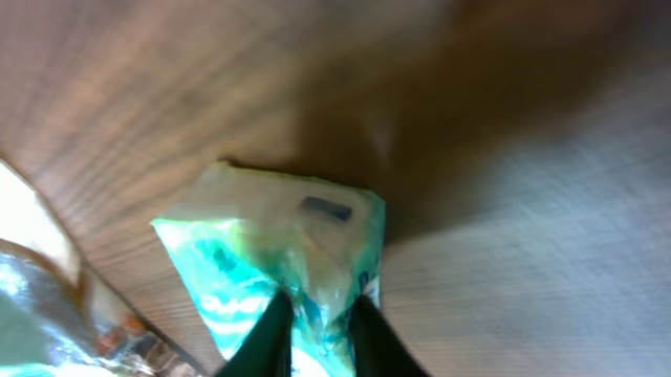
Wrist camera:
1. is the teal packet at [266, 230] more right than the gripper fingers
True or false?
False.
